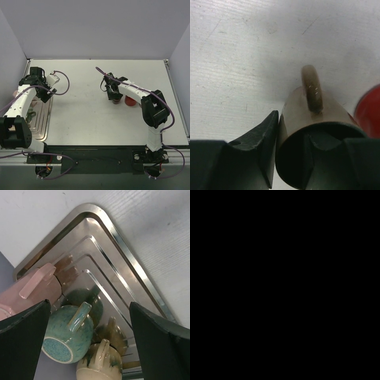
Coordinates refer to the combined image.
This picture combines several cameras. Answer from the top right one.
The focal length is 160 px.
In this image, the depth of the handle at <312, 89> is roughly 9 centimeters.
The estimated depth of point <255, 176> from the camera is 7 centimeters.
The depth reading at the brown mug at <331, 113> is 10 centimeters.
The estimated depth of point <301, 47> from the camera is 15 centimeters.
